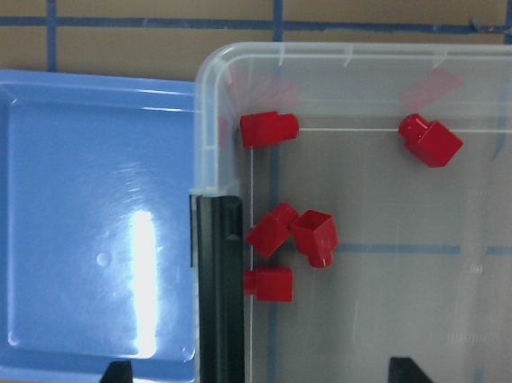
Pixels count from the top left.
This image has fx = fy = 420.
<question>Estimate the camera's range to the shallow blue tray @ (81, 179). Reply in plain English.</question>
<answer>It's 46.3 centimeters away.</answer>
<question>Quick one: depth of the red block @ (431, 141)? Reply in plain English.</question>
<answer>41.8 centimeters from the camera.</answer>
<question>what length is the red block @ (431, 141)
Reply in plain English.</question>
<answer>I'd guess 6.1 centimeters.</answer>
